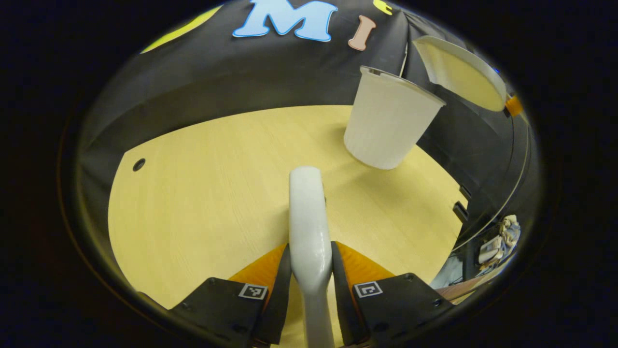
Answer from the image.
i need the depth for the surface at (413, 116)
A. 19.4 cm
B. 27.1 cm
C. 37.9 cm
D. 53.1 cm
B
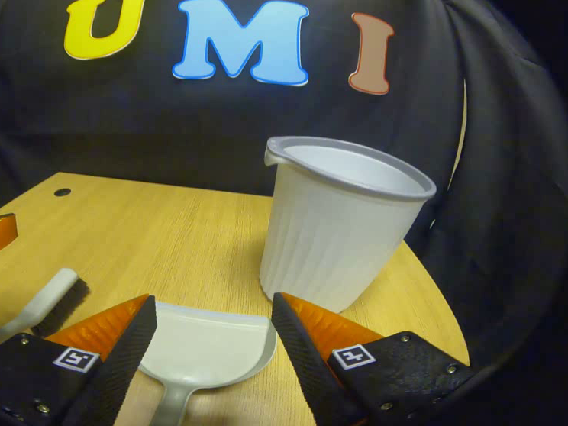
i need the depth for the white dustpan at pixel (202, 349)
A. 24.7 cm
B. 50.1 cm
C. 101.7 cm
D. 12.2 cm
A
